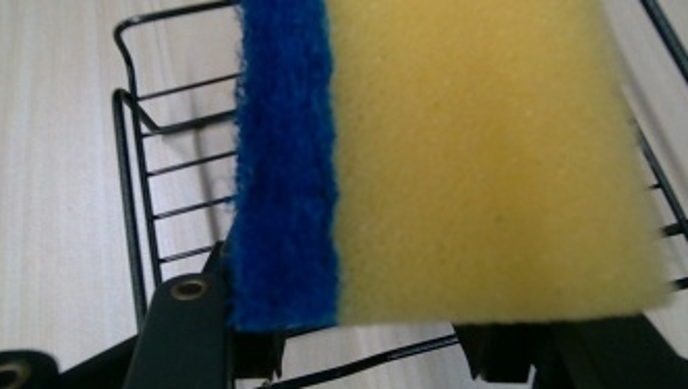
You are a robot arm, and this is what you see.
- What is the distance between the camera and the spot at column 56, row 255 (inches)? Just the number.
= 7.9
- What is the distance between the camera and the yellow sponge located at column 471, row 129 (inches)? Just the number.
= 2.5
- What is the distance between the camera and the spot at column 30, row 48 (inches)? Just the number.
= 9.2
- What is the distance between the camera and the spot at column 419, row 189 (inches)? Just the number.
= 2.4
- What is the distance between the camera and the spot at column 79, row 150 (inches)? Just the number.
= 8.5
- What is the distance between the camera and the spot at column 106, row 127 (inches)? Just the number.
= 8.6
- Is the camera more than 5 inches away from the spot at column 363, row 274?
= No
